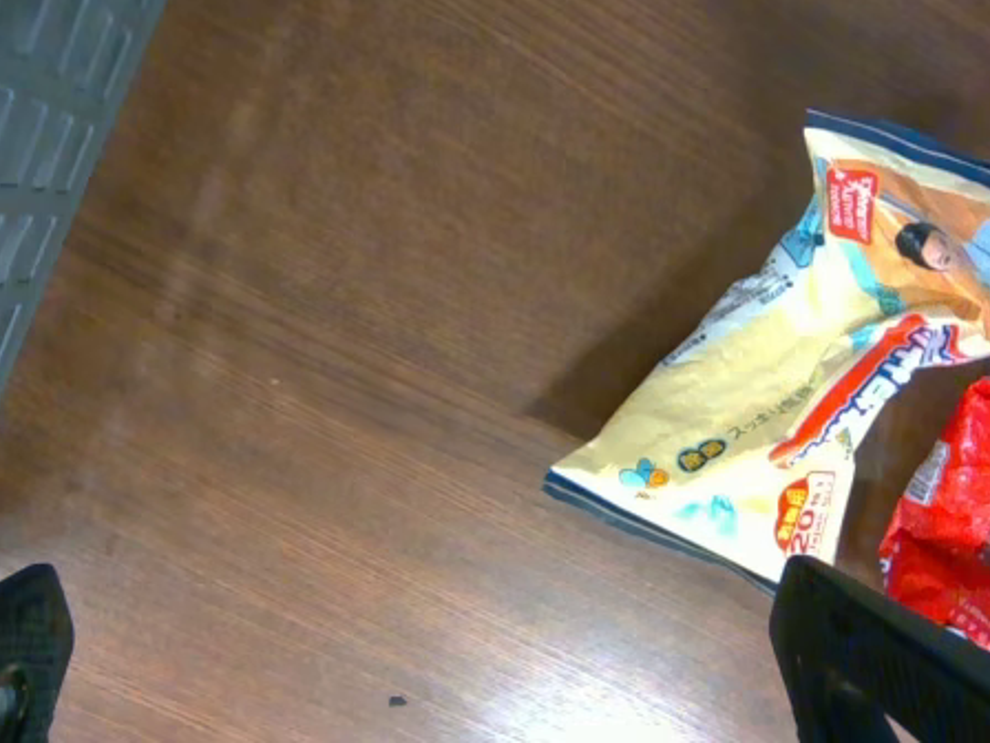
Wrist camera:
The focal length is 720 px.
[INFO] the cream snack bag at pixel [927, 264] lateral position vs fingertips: Right 17cm
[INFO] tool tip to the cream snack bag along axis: 15cm
